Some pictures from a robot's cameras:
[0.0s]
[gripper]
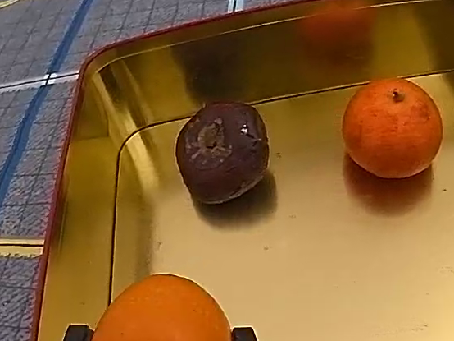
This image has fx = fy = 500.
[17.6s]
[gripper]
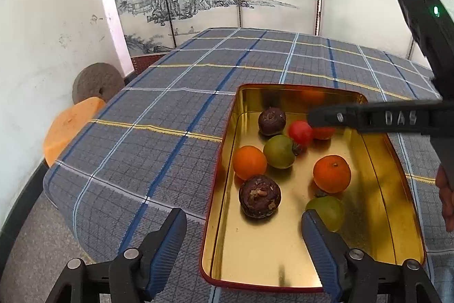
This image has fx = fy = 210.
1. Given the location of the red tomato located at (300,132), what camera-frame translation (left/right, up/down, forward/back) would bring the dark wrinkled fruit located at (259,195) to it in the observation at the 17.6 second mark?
Right by 5.2 cm, then up by 6.3 cm, then forward by 5.7 cm
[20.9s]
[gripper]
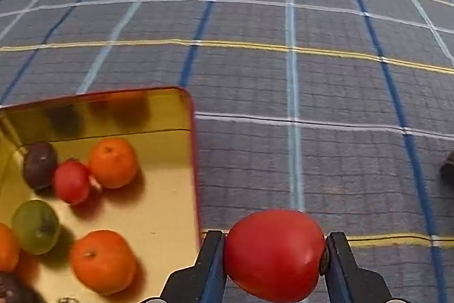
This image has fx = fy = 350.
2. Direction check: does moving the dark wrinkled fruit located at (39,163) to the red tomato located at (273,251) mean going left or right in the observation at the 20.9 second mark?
Right
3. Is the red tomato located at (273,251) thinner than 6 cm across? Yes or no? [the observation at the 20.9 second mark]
Yes
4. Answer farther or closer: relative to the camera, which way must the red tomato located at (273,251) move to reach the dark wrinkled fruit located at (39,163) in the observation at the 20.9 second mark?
Farther
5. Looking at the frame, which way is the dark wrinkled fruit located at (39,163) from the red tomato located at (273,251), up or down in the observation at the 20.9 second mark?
Up
